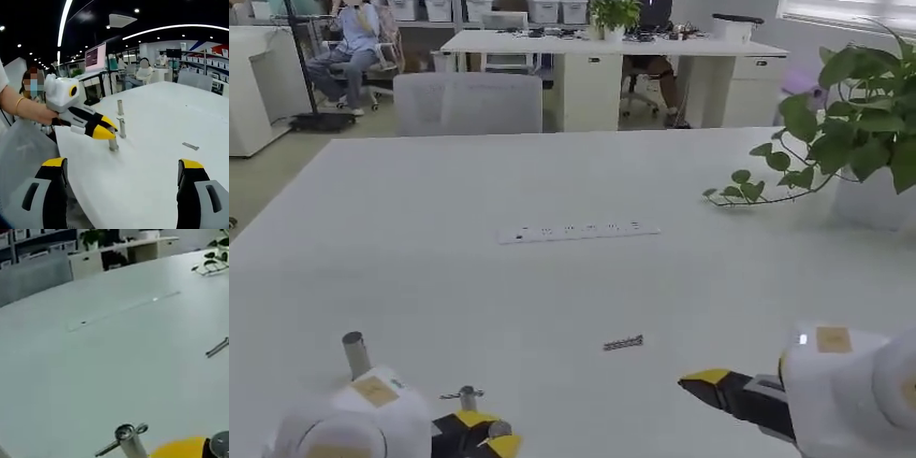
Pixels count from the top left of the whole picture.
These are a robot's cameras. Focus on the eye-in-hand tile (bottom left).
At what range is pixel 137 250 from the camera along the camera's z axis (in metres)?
3.66

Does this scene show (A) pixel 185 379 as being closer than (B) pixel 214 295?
Yes

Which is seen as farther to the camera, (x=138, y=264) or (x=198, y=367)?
(x=138, y=264)

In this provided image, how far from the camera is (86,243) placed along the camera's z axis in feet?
10.58

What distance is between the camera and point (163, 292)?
591 mm

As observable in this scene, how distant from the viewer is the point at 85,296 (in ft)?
2.40

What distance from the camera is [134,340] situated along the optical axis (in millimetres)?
387

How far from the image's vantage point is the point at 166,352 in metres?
0.33

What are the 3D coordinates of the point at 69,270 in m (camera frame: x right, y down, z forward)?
(-0.237, -0.327, 1.085)

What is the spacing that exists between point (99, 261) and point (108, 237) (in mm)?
864

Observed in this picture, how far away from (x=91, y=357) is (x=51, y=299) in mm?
510

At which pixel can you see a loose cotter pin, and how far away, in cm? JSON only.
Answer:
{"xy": [218, 348], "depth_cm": 29.8}

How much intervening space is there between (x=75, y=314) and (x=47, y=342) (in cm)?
13.9

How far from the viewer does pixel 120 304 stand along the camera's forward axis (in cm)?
57.9

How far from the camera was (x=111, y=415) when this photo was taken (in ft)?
0.81

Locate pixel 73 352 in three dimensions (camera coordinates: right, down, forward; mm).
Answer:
(-71, 16, 401)

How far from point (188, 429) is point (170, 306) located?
339 mm

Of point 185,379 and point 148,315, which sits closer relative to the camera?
point 185,379
